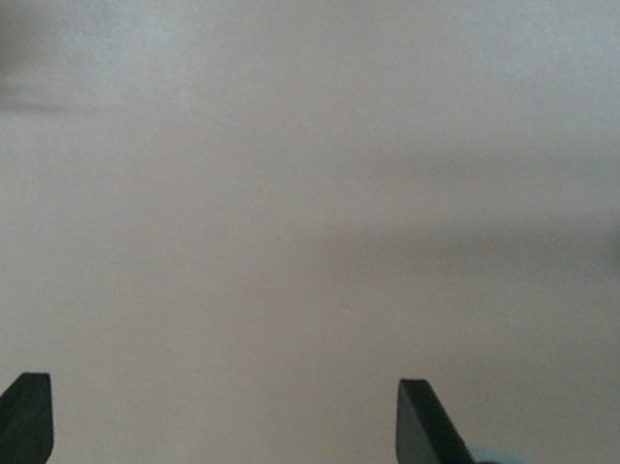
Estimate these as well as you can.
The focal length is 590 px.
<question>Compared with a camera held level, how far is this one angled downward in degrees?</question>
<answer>75</answer>
